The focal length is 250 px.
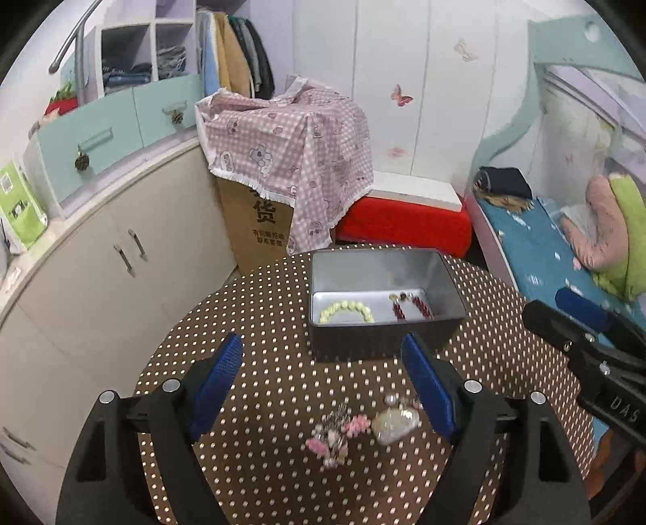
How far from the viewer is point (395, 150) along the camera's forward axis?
1339 mm

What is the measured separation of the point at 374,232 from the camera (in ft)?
4.465

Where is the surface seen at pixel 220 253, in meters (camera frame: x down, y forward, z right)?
(-0.080, 1.109, -0.489)

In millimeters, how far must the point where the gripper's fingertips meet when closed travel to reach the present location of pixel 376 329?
81

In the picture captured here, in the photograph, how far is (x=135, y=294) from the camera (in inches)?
24.71

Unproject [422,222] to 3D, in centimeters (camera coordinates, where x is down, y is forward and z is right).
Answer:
(-25.7, 124.2, 52.7)

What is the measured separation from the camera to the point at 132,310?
0.619m

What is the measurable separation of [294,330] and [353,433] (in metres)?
0.128

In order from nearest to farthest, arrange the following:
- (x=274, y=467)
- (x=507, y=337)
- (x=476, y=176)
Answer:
(x=274, y=467) → (x=507, y=337) → (x=476, y=176)

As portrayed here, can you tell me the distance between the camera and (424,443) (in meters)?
0.171

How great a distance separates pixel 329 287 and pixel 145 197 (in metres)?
0.697

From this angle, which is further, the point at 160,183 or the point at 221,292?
the point at 160,183

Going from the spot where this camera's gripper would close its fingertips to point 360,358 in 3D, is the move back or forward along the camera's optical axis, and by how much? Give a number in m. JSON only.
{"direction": "forward", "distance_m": 0.105}

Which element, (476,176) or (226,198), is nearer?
(226,198)

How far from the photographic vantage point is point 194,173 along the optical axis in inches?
31.75

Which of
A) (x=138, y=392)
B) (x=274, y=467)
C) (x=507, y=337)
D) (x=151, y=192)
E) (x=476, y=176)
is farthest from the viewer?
(x=476, y=176)

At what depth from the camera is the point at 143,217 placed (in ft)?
2.042

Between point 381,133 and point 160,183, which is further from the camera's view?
point 381,133

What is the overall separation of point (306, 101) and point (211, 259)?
936mm

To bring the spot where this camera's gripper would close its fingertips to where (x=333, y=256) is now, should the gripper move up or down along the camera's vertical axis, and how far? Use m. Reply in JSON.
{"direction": "up", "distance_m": 0.050}

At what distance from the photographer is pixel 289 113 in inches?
27.09

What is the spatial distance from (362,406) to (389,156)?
1.474 metres

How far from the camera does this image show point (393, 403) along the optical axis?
0.199 meters

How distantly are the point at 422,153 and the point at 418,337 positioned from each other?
59.61 inches

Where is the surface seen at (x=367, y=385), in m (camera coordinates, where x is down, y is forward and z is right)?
(0.111, 0.219, 0.042)

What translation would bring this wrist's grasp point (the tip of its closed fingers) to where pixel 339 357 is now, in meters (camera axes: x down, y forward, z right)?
(0.049, 0.101, 0.015)

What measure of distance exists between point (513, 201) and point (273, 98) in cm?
141.4
